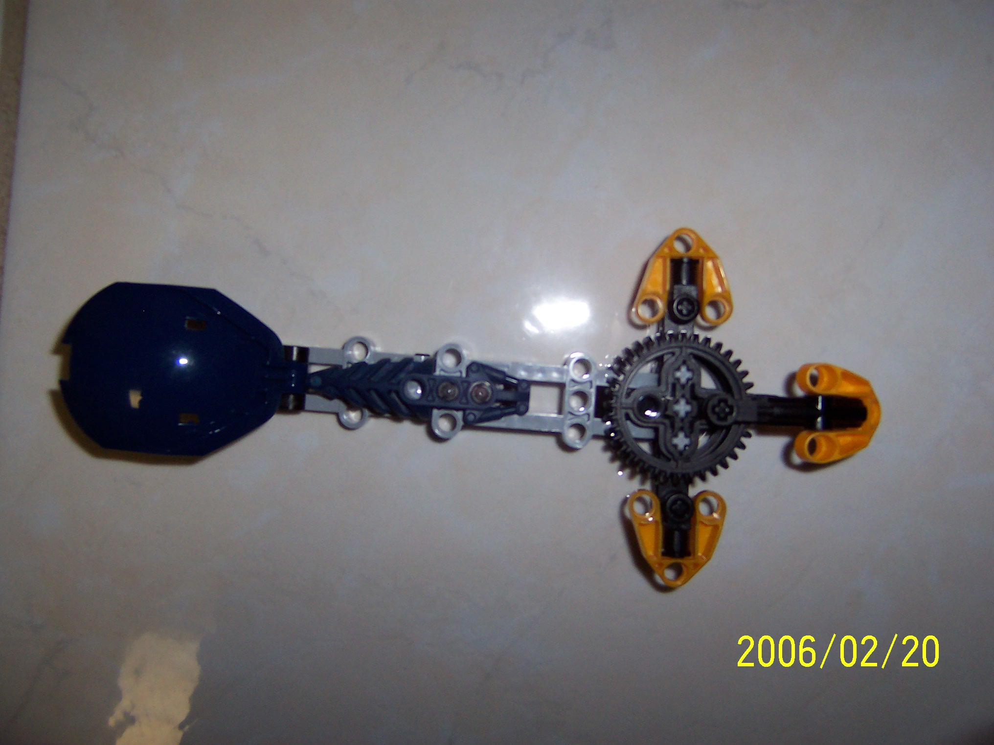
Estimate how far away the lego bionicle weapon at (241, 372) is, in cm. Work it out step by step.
Opposite edges: (124, 282), (844, 457)
Actual span ≈ 18.2 cm
Apparent span = √((844 − 124)² + (457 − 282)²) = 741 px
Focal length ≈ 1030 px
Depth = focal length × actual span / apparent span = 1030 × 18.2 / 741 = 25.3 cm
